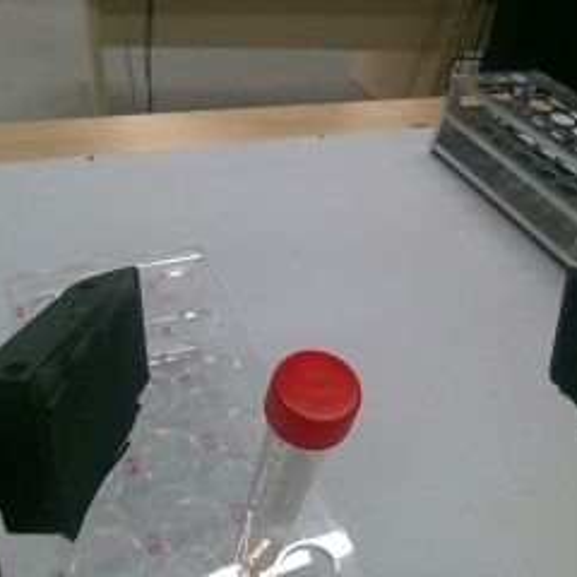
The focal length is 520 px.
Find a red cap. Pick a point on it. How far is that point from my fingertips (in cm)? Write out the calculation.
Where the fingertips would meet: at (341, 297), depth ~ 11.2 cm
Red cap: at (311, 402), depth ~ 11.4 cm
Forward = object depth - fingertip depth = 11.4 - 11.2 = 0.2 cm
Right of the fingertips ~ -0.6 cm
Down from the fingertips ~ 2.3 cm
Distance = sqrt(forward**2 + right**2 + down**2) = sqrt(0.2**2 + (-0.6)**2 + 2.3**2) = 2.4 cm
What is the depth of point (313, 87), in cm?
222.4
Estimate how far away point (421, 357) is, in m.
0.300
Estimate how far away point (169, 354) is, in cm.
18.8
